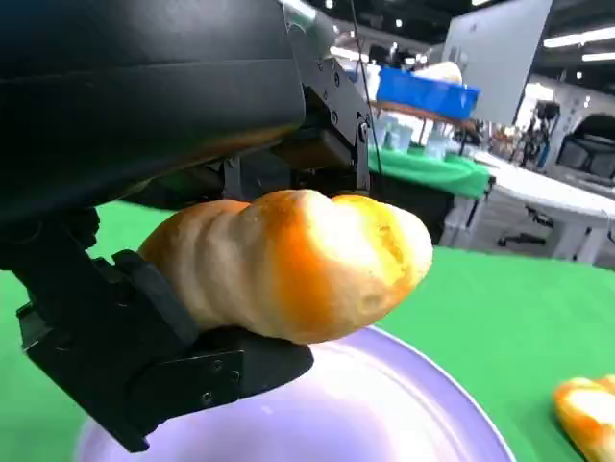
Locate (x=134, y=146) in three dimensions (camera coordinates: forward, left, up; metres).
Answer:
(0.060, 0.029, 0.014)

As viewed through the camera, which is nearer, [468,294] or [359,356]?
[359,356]

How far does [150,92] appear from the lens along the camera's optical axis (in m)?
0.061

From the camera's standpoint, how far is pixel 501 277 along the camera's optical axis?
0.464m

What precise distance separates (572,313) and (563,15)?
16.317 feet

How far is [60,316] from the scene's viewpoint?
7.2 cm

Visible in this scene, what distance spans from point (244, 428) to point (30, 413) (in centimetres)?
10.0

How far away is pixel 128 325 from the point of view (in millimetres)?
78

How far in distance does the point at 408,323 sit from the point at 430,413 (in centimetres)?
10.8

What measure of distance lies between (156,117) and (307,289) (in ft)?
0.161

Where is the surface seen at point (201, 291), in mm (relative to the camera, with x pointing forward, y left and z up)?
(94, 28, -15)

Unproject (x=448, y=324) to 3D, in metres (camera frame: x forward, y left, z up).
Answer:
(0.332, -0.119, -0.081)

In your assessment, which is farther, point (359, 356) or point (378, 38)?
point (378, 38)

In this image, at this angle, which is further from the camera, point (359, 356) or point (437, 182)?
point (437, 182)

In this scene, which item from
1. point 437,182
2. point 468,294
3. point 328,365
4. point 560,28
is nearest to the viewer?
point 328,365

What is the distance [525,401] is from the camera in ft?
0.845

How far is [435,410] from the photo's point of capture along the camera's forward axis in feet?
0.708

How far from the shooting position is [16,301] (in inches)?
9.80

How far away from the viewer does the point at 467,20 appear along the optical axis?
1348mm

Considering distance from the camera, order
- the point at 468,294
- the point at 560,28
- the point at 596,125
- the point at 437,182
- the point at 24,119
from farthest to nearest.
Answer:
1. the point at 560,28
2. the point at 596,125
3. the point at 437,182
4. the point at 468,294
5. the point at 24,119

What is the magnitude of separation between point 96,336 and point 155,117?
0.151 feet

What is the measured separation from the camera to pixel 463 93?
84.7 cm

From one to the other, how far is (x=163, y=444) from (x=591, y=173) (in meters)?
3.367
